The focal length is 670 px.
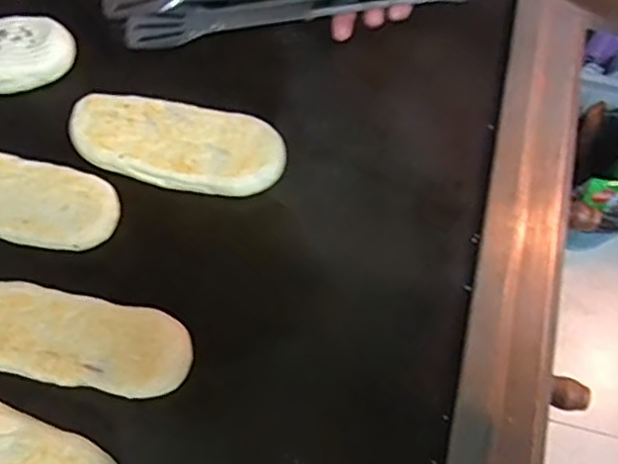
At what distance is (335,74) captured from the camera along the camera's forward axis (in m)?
0.559

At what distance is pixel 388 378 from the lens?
17.84 inches

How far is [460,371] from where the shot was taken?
46.5cm

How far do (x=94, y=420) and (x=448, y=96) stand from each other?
0.371 metres

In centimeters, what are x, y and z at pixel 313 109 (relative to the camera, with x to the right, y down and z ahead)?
(0.3, -9.8, 54.3)

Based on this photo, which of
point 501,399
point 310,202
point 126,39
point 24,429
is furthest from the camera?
point 126,39

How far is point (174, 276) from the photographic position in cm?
47.3

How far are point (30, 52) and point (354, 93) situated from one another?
0.870 feet

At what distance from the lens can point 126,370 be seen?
0.432m

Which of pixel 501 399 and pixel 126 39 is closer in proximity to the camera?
pixel 501 399

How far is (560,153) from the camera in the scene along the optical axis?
536 millimetres

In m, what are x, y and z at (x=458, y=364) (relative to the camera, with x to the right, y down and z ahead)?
(0.101, 0.090, 0.466)

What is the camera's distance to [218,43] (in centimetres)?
56.2

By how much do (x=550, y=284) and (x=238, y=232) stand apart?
0.228m

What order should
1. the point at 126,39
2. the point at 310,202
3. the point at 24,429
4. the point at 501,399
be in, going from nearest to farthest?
the point at 24,429
the point at 501,399
the point at 310,202
the point at 126,39

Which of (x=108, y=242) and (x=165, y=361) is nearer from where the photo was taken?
(x=165, y=361)

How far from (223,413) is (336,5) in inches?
12.72

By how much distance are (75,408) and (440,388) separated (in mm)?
243

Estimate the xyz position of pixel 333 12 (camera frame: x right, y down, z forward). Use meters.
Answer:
(0.019, -0.175, 0.539)

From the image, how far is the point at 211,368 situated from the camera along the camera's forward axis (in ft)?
1.464

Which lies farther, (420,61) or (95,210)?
(420,61)

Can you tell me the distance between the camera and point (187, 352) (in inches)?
17.51

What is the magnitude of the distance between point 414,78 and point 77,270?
313 millimetres
